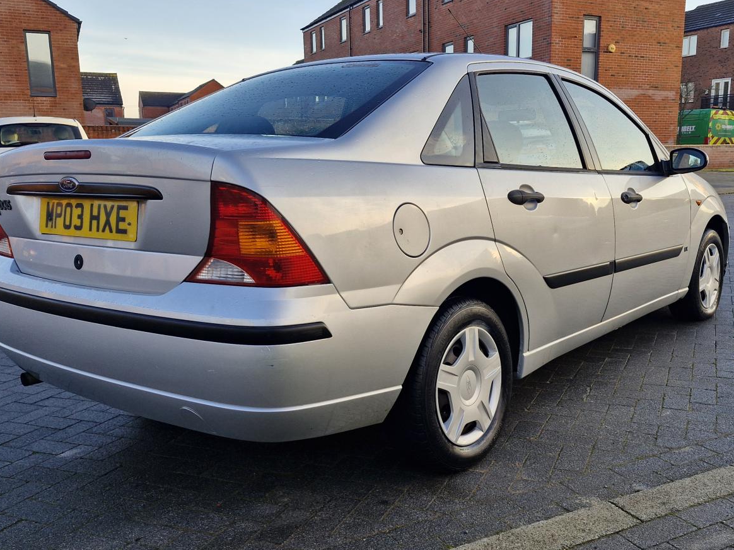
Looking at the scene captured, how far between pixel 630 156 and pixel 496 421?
2017mm

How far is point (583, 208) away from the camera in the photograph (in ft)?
12.4

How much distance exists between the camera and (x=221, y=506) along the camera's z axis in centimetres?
305

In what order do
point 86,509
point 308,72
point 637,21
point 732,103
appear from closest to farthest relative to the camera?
point 86,509, point 308,72, point 637,21, point 732,103

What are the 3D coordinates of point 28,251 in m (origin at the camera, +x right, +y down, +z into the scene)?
(-1.35, -0.09, 3.21)

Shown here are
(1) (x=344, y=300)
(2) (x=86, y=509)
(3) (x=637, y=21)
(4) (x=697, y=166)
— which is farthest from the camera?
(3) (x=637, y=21)

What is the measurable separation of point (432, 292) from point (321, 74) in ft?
4.28

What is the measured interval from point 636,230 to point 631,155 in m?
0.50

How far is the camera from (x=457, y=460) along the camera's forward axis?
3130 millimetres

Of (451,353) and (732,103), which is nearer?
(451,353)

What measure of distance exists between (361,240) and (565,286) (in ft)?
4.69

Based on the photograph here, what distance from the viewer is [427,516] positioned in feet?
9.41

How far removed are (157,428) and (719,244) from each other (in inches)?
167

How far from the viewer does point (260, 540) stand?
2765mm

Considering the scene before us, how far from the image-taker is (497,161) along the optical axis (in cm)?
338

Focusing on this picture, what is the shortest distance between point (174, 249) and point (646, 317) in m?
4.36

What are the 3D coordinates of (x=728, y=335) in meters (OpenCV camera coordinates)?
(2.56, 0.43, 5.28)

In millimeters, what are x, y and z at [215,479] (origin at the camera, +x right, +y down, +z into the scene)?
(-639, 867, 3297)

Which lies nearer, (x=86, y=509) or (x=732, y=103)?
(x=86, y=509)

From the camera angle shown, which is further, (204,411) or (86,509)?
(86,509)

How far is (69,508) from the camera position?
10.1 feet

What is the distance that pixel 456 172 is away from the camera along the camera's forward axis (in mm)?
3097

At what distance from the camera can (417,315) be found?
2.83 meters
